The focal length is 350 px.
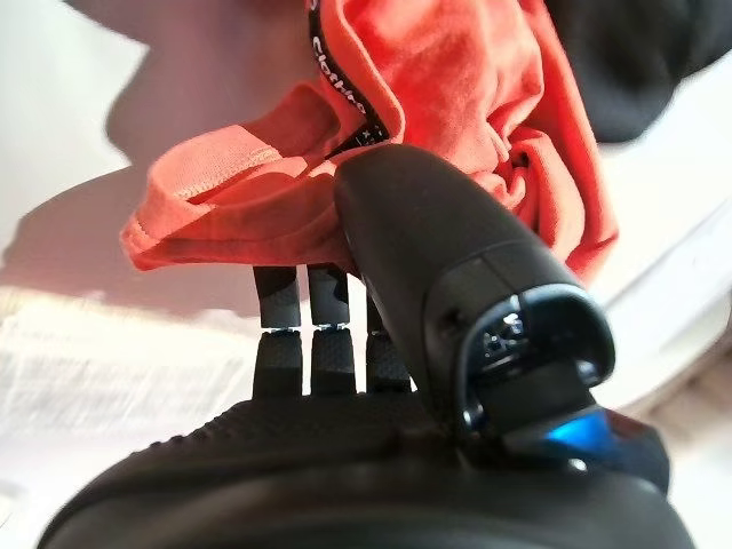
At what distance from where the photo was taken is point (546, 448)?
1.92 inches

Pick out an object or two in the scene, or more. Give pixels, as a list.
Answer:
- cloth (459, 80)
